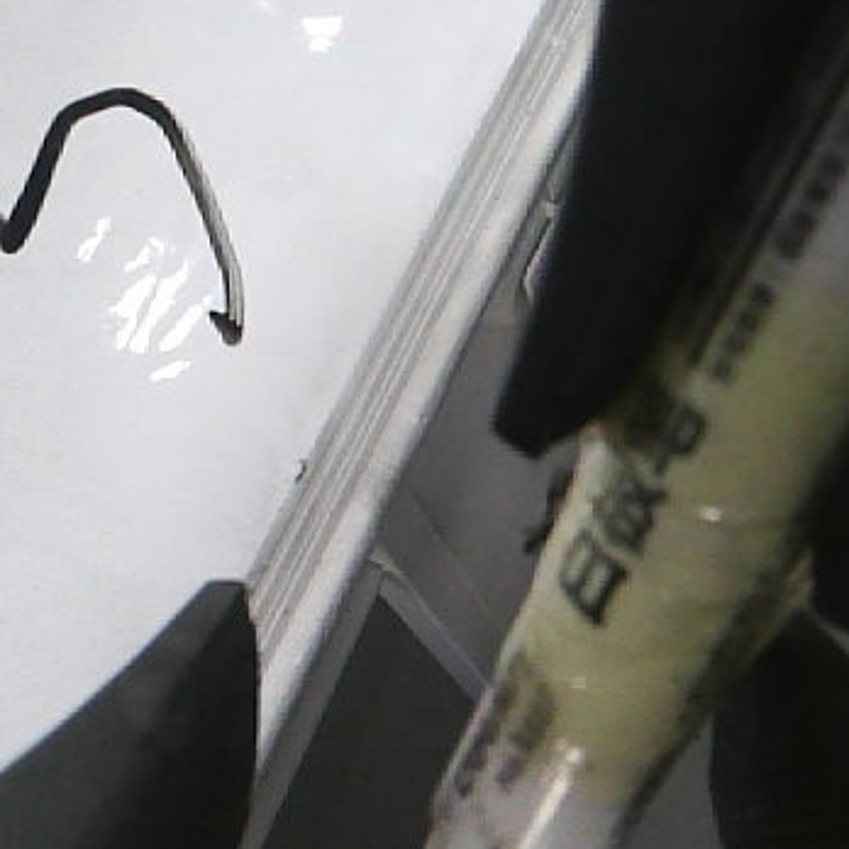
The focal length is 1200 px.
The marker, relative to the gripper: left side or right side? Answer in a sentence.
Measured against the claw, the marker lies right.

